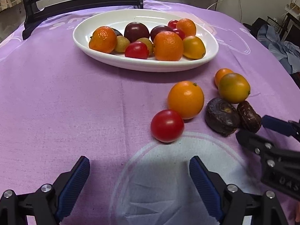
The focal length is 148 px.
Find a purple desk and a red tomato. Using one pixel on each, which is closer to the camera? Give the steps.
Purple desk: at (45, 105), depth ≈ 15.3 cm
Red tomato: at (167, 125), depth ≈ 12.2 cm
Depths: 12.2 < 15.3
Closer: red tomato
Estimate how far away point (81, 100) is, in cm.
16.1
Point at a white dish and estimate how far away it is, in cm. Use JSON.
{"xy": [103, 56], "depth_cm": 15.6}
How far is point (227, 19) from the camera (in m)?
0.397
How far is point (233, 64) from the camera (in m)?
0.230
